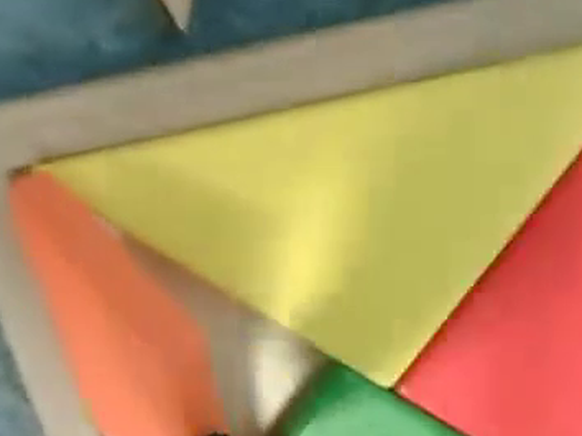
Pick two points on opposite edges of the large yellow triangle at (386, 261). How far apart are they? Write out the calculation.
Real span ≈ 4.5 cm
Edges: (351, 96), (409, 366)
Span in pixels = √((409 − 351)² + (366 − 96)²) = 276 px
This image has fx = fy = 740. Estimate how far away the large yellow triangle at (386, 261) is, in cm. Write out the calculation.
Distance = focal length × real span ÷ span in pixels = 740 × 4.5 ÷ 276 = 12.1 cm
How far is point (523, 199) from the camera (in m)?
0.116
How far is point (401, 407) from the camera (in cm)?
13.1
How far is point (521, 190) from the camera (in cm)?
11.5
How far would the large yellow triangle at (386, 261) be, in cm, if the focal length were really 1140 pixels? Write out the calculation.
Distance = focal length × real span ÷ span in pixels = 1140 × 4.5 ÷ 276 = 18.6 cm
